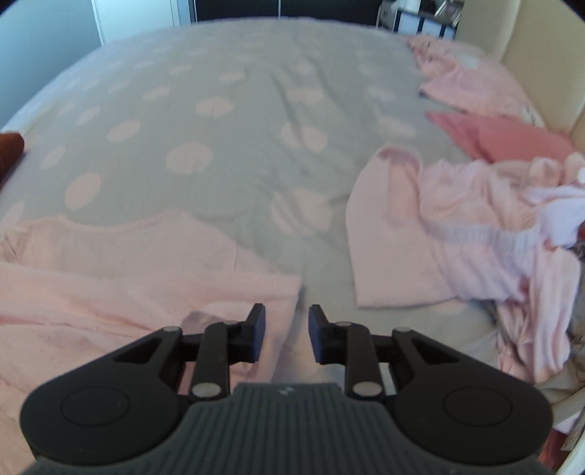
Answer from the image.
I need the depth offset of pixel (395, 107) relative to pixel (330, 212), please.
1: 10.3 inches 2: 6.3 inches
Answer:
2
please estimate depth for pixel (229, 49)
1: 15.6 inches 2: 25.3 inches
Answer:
2
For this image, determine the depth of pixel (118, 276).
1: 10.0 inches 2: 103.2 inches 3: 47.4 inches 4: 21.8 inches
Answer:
1
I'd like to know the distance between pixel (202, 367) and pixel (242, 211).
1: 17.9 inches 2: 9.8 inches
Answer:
2
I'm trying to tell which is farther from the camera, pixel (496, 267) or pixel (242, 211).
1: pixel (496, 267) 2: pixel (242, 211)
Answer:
2
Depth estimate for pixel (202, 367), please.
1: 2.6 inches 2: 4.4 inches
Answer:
1
